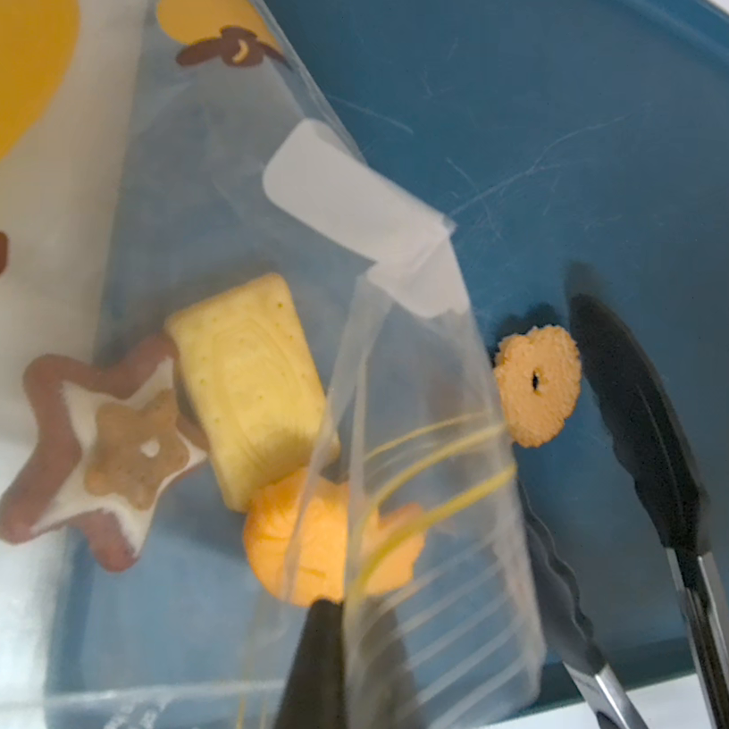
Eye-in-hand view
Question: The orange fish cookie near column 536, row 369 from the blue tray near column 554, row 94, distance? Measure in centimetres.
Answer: About 9.4cm.

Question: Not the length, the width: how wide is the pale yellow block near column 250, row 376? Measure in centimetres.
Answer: About 3.4cm.

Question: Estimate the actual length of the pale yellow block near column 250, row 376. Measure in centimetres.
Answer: About 5.0cm.

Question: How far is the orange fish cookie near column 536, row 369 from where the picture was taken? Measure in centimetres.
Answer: About 21.9cm.

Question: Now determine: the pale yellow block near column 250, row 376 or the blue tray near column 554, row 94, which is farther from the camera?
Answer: The blue tray.

